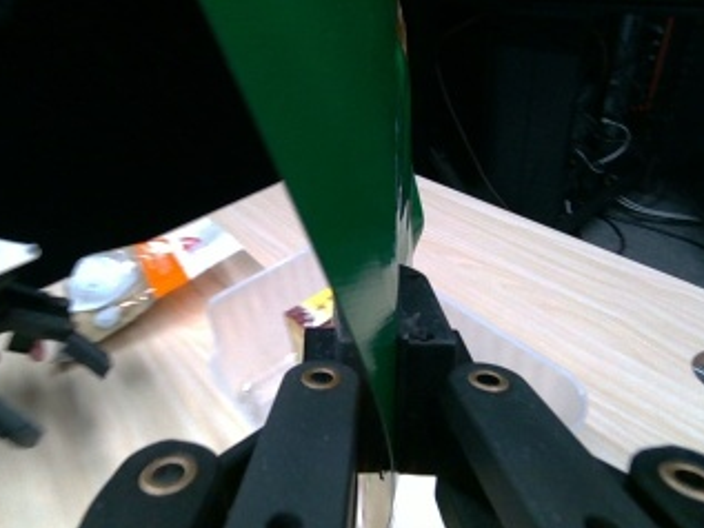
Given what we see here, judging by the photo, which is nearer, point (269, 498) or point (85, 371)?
point (269, 498)

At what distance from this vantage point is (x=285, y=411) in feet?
0.21

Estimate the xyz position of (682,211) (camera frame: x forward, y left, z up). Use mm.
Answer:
(1654, -1100, 174)

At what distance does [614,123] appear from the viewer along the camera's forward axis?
1587mm

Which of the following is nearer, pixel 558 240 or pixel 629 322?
pixel 629 322

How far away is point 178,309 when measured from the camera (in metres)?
0.50

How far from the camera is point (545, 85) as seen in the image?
1.30 metres

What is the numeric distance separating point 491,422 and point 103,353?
0.39 m

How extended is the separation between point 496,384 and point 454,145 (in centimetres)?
158.9

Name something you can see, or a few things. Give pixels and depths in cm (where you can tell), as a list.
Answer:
- tray wall (247, 320): 38.3 cm
- packet (134, 269): 51.6 cm
- green bag (340, 165)

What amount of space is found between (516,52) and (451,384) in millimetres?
1437

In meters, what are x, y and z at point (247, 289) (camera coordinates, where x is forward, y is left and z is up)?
(0.373, 0.082, -0.020)

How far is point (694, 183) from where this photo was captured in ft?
5.00

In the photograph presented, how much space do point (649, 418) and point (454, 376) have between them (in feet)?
1.13

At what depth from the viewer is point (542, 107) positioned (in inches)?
52.67

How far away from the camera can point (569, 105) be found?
1286 millimetres

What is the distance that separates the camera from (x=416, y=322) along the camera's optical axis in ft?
0.26
